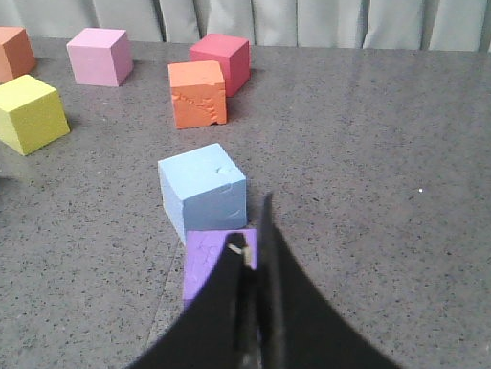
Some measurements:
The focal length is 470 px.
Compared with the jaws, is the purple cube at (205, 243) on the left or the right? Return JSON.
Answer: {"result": "left"}
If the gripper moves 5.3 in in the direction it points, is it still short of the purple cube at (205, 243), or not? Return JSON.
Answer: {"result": true}
